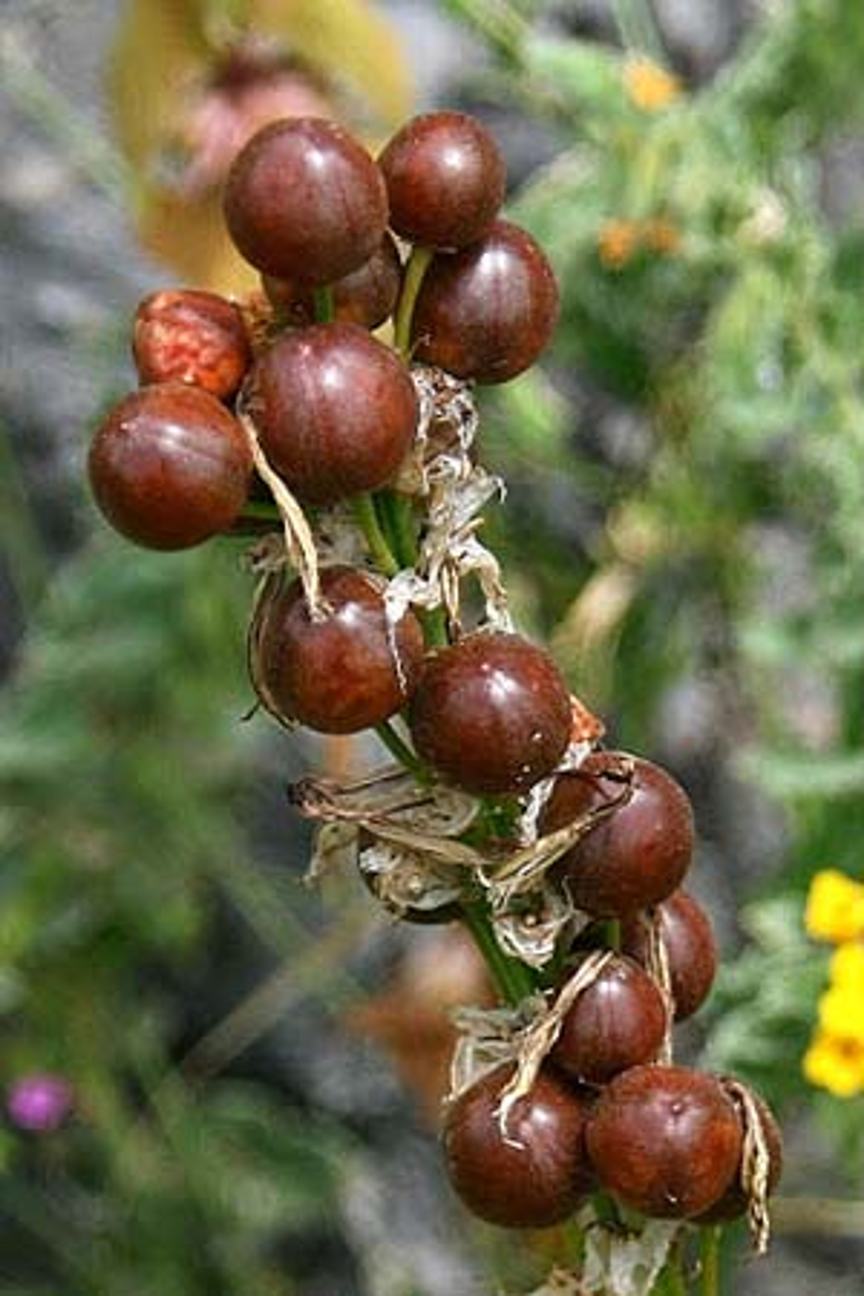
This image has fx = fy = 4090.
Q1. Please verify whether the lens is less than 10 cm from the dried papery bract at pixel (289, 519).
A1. No

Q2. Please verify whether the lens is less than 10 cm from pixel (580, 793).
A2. No

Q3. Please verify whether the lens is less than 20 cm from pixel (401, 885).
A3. No

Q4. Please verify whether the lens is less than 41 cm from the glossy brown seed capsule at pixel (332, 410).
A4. Yes

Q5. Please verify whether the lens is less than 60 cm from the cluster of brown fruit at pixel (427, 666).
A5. Yes

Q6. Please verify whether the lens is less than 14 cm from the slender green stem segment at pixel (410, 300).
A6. No

